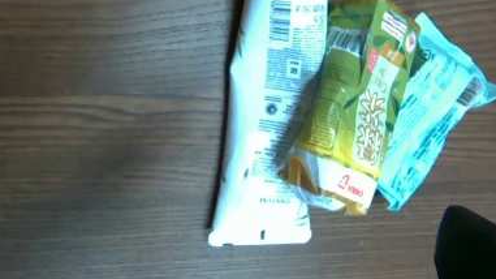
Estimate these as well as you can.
L/R of the tube at (261,217) w.r.t. gripper: Right
claw tip to the white barcode at (280,5) distance: 0.186m
claw tip to the packet at (335,154) distance: 0.165m
